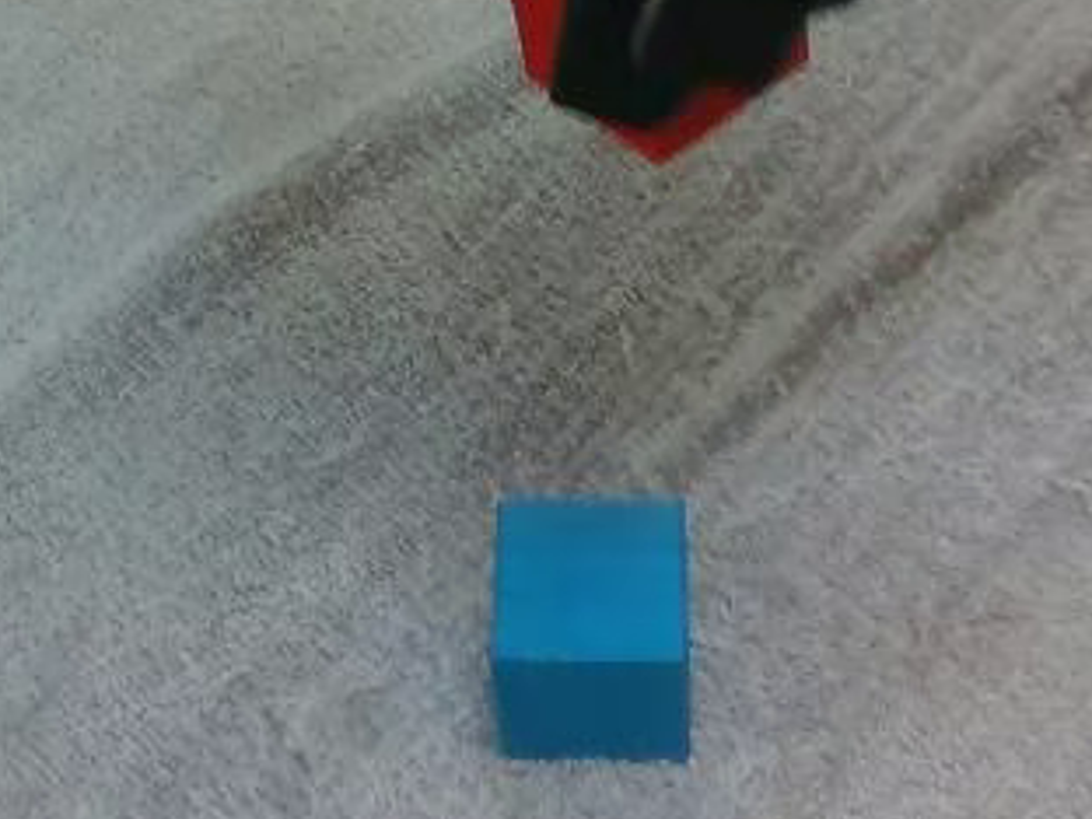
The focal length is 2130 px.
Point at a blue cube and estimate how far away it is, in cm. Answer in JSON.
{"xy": [593, 572], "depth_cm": 43.4}
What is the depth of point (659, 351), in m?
0.51
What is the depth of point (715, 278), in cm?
52.7
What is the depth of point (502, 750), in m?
0.45
